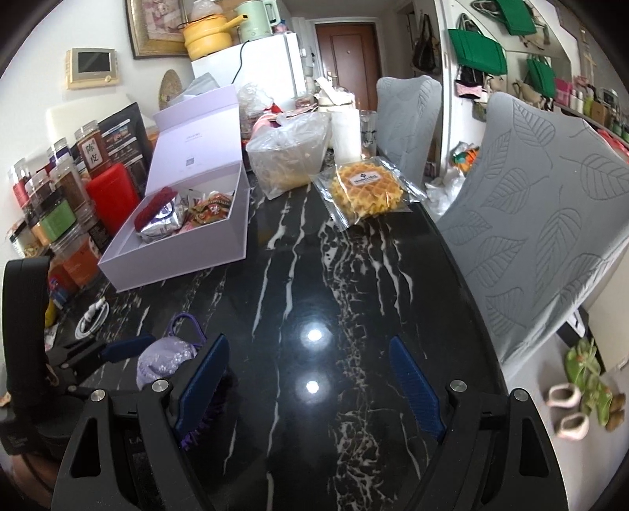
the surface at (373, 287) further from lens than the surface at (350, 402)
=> Yes
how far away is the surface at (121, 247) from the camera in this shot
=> 0.311 metres
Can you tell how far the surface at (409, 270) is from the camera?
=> 0.239 metres
